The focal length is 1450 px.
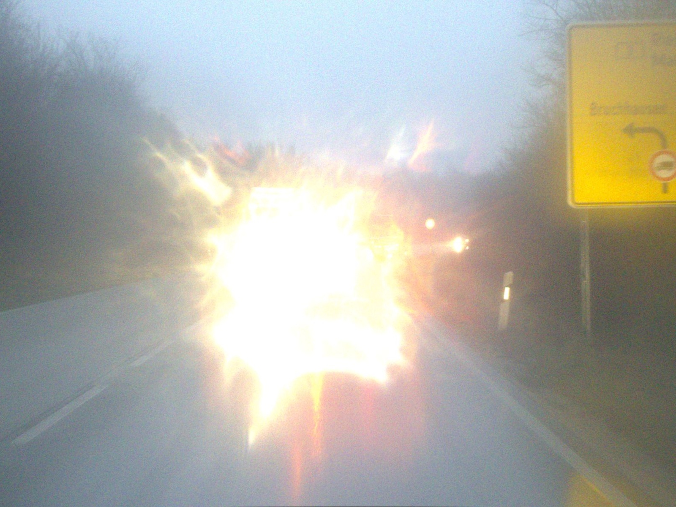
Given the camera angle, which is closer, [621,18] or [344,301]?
[621,18]

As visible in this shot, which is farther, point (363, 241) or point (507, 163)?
point (363, 241)

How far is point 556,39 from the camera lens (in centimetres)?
1965

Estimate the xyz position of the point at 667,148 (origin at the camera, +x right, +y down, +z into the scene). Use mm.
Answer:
(4451, -1411, 19522)

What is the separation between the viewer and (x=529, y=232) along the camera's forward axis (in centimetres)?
1974

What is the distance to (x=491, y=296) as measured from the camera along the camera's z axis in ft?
69.9

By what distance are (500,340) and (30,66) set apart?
3881 cm

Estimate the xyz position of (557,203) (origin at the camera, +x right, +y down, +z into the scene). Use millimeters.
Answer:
(2988, -680, 19694)

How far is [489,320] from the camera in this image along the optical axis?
19863 mm

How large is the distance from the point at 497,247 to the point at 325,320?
9632 millimetres

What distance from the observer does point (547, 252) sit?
19.8m

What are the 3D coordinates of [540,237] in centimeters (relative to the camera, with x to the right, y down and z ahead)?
(277, -22, 1984)

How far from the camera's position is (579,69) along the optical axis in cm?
1964

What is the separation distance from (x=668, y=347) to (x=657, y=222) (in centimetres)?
169

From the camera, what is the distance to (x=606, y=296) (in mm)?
19652

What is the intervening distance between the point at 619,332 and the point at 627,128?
9.03 ft

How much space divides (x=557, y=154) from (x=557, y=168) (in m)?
0.20

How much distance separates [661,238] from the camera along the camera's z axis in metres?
19.6

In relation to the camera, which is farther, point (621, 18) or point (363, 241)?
point (363, 241)

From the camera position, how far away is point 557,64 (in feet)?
64.5

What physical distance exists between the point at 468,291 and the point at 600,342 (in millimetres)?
1906
